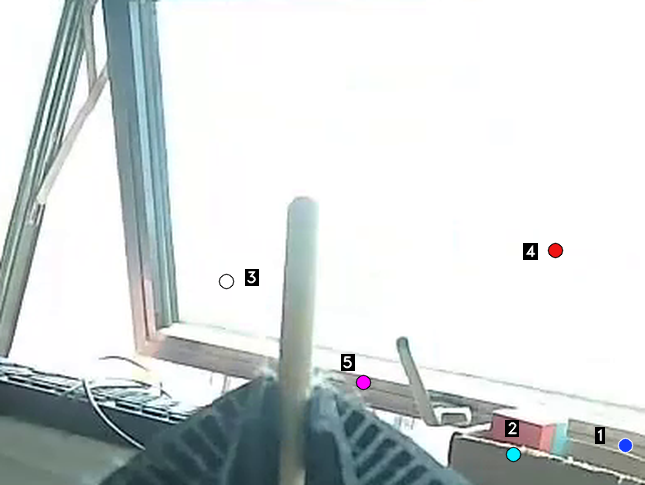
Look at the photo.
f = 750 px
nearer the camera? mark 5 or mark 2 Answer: Mark 2
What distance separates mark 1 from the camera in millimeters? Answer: 707 mm
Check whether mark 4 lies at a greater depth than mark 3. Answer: No
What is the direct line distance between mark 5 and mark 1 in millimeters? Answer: 267 mm
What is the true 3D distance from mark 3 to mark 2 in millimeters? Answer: 554 mm
